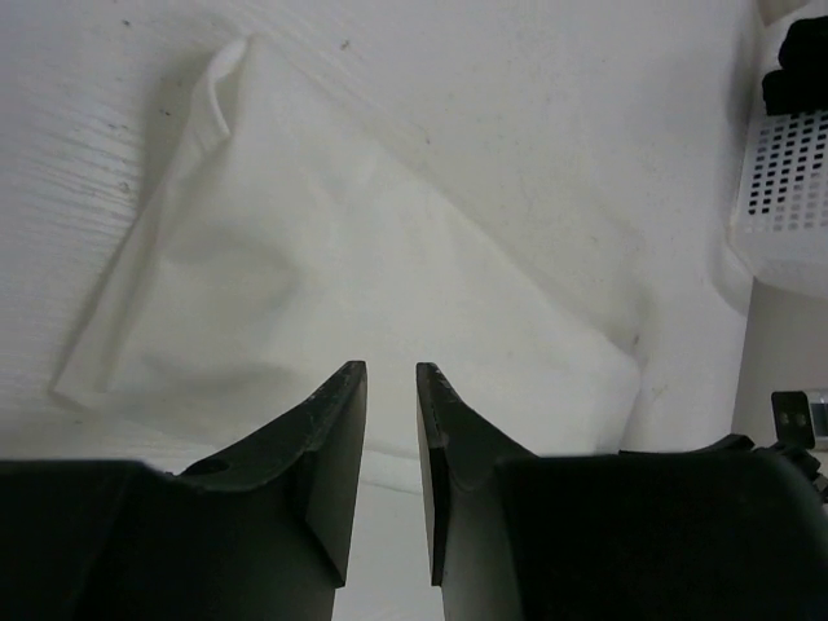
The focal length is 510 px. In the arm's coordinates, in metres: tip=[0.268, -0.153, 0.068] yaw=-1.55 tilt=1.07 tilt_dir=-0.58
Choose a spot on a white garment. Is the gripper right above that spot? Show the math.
White garment: at (289, 252)
Going straight down, the gripper lands at: (287, 355)
Error right in the picture ≈ 0.001 m
Error up in the picture ≈ 0.038 m
Picture right, in the arm's axes = (cos(yaw), sin(yaw)) = (cos(-1.55), sin(-1.55)) = (0.021, -1.000)
Picture up, in the arm's axes = (-sin(yaw), cos(yaw)) = (1.000, 0.021)
Move = error right × picture right + error up × picture up = 0.001 × (0.021, -1.000) + 0.038 × (1.000, 0.021) = (0.038, 0.000) m
Goal = tip + move = (0.268, -0.153) + (0.038, 0.000) = (0.306, -0.153) m
Distance to move = √(0.038² + 0.000²) = 0.038 m
Lined up (within 0.02 m)? 0.038 ≥ 0.02, so no
